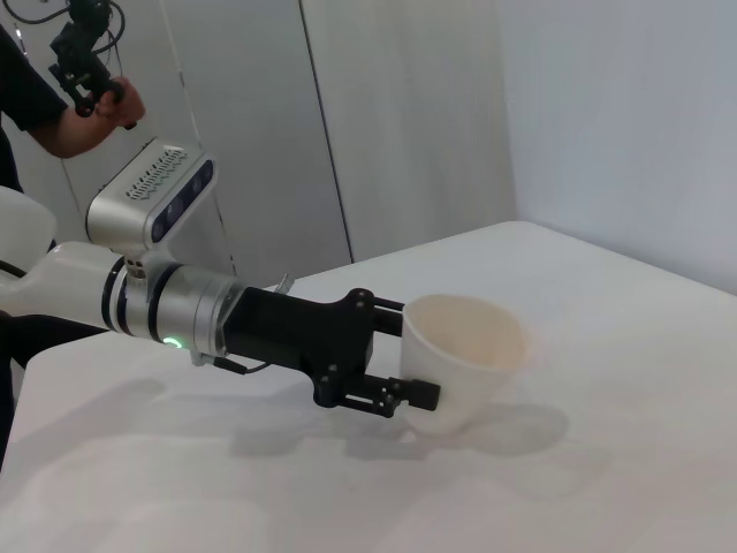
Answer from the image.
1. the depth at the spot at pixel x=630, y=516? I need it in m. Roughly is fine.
0.38 metres
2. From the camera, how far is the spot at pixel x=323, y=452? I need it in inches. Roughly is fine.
19 inches
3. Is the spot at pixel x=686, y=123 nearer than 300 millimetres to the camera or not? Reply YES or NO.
NO
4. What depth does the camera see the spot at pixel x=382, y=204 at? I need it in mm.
1791 millimetres
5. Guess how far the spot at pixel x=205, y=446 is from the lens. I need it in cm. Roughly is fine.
51 centimetres
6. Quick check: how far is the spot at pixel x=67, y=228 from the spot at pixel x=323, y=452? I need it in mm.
1704 millimetres
